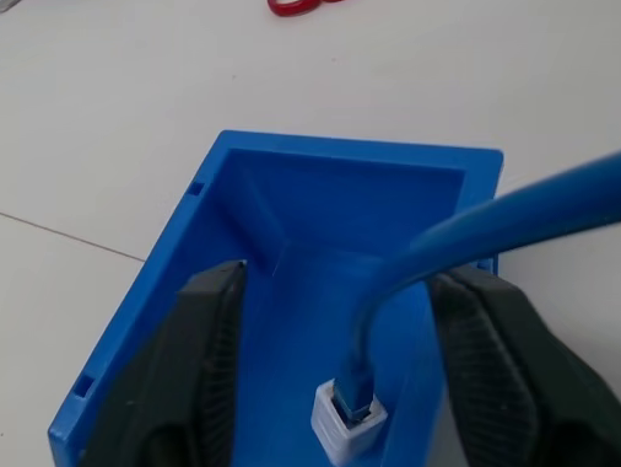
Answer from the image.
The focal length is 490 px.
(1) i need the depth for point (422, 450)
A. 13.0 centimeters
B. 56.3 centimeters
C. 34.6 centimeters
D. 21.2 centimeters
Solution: A
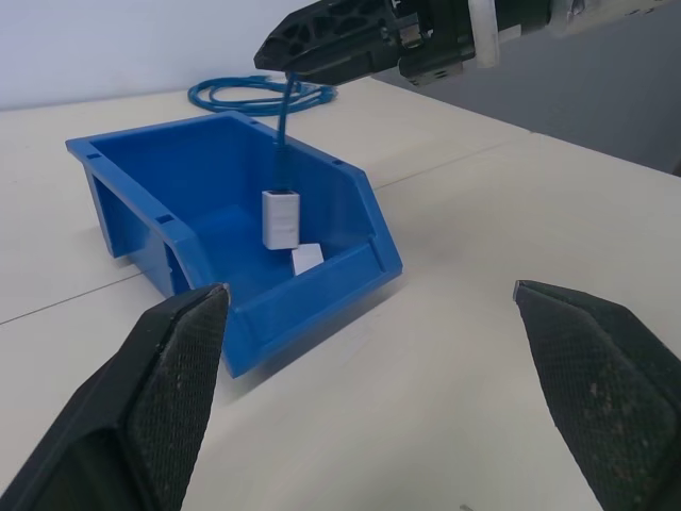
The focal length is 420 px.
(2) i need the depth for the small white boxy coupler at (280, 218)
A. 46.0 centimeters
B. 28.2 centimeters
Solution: B
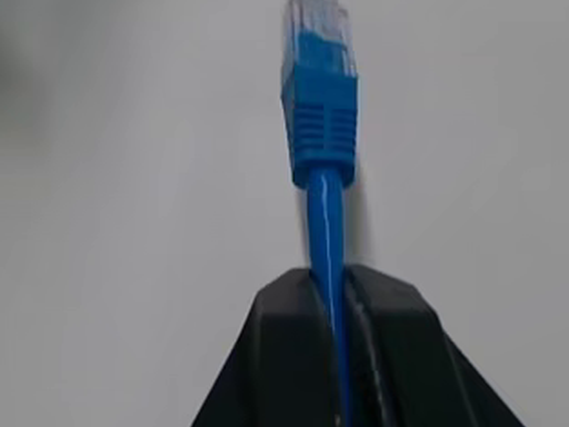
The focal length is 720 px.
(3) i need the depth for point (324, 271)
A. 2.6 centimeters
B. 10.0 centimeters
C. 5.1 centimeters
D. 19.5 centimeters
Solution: B
